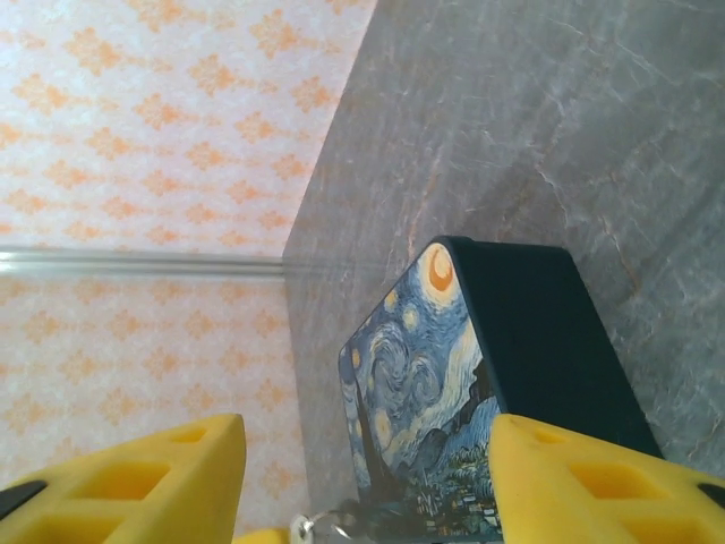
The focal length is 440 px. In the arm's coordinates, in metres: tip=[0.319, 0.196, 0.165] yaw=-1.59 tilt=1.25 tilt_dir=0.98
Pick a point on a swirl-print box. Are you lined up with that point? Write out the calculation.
Swirl-print box: pixel (487, 329)
Where the gripper would land if it went straight down: right of the image
Error right in the image ≈ -0.064 m
Error up in the image ≈ 0.017 m
Image right, in the arm's axes = (cos(yaw), sin(yaw)) = (cos(-1.59), sin(-1.59)) = (-0.019, -1.000)
Image up, in the arm's axes = (-sin(yaw), cos(yaw)) = (1.000, -0.019)
Move = error right × image right + error up × image up = -0.064 × (-0.019, -1.000) + 0.017 × (1.000, -0.019) = (0.018, 0.064) m
Target = tip + move = (0.319, 0.196) + (0.018, 0.064) = (0.337, 0.260) m
Distance to move = √(0.018² + 0.064²) = 0.066 m
Lined up (within 0.02 m)? 0.066 ≥ 0.02, so no
